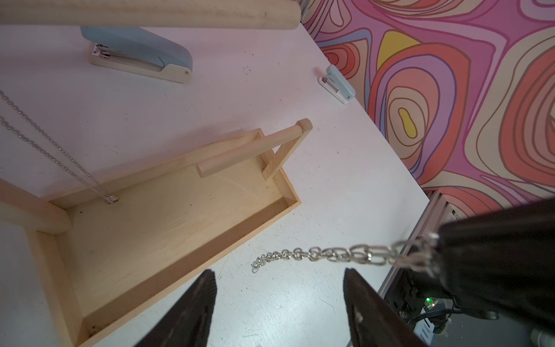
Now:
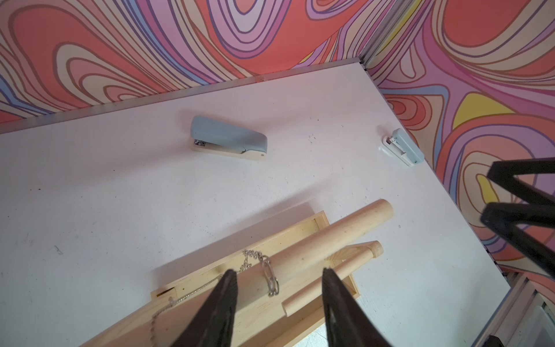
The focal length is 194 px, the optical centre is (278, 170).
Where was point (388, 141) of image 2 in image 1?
[324, 80]
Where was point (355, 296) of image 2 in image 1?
[297, 204]
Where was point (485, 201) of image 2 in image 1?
[406, 133]
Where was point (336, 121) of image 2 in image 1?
[272, 59]
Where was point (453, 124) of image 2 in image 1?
[377, 64]
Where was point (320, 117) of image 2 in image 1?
[254, 53]
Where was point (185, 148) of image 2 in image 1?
[80, 60]
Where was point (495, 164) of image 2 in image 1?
moved
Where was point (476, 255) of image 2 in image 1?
[403, 176]
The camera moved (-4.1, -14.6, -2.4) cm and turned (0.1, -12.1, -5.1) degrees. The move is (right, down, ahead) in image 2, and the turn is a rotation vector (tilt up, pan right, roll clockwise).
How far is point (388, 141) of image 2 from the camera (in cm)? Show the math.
In image 1: (324, 80)
Lens distortion: small, but non-square pixels can throw off triangulation
Depth ≈ 53.7 cm
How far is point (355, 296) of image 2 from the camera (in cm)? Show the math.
In image 1: (297, 204)
Lens distortion: small, but non-square pixels can throw off triangulation
Depth ≈ 34.4 cm
